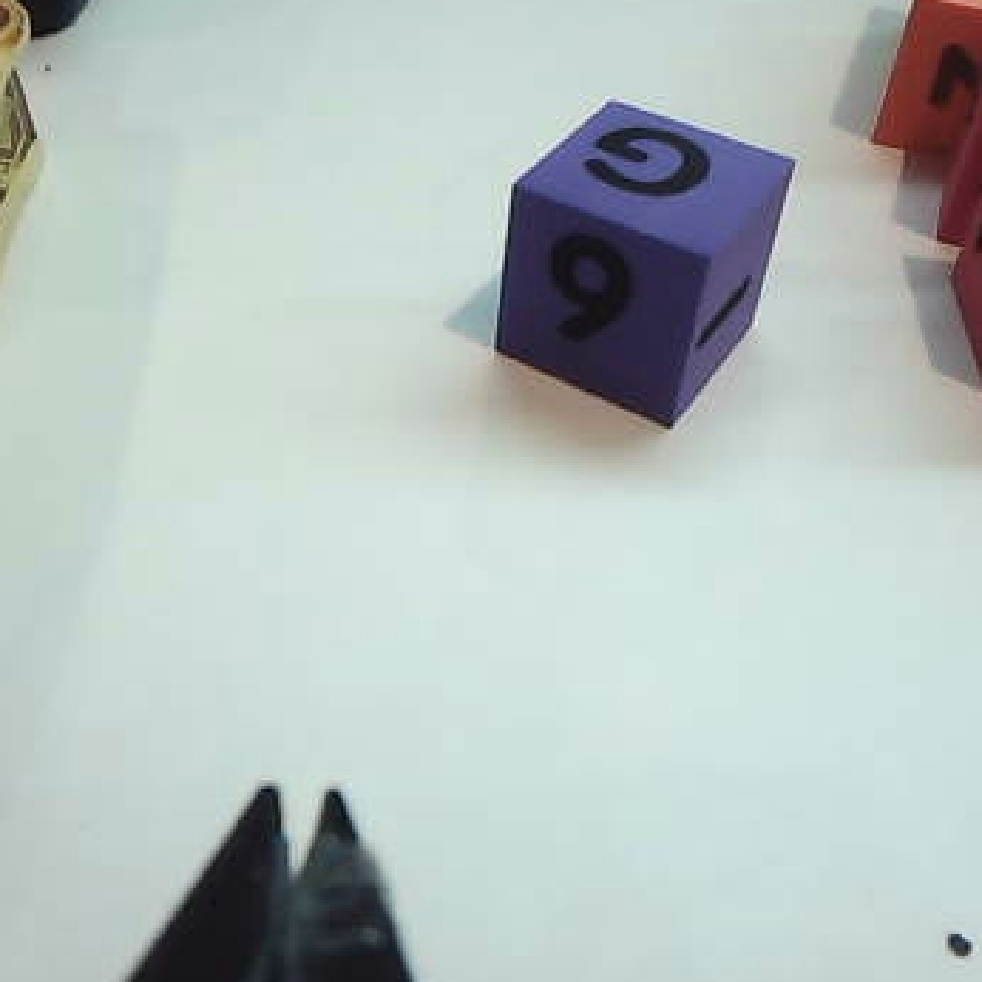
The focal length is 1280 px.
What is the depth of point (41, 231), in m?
0.356
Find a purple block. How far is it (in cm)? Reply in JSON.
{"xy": [645, 219], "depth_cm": 28.4}
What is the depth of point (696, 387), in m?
0.313
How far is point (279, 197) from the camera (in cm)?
37.6
